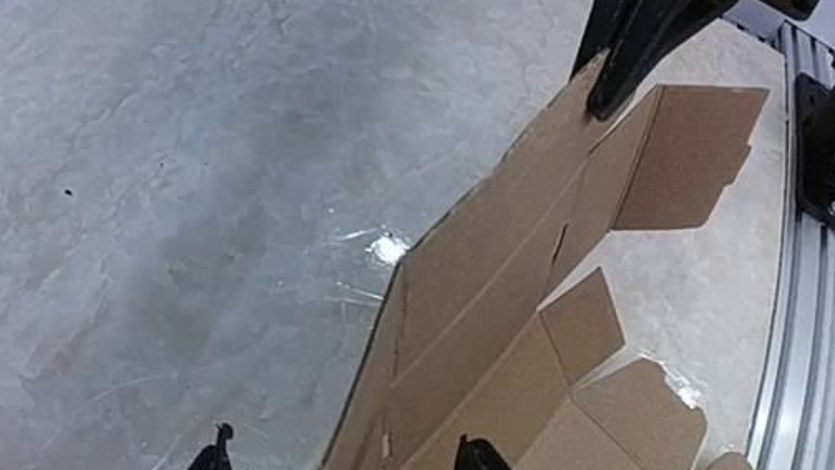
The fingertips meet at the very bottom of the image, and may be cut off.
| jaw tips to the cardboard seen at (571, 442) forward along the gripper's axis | 11.4 cm |
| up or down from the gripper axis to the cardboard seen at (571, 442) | Down |
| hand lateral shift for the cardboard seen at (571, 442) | Right by 11.9 cm |
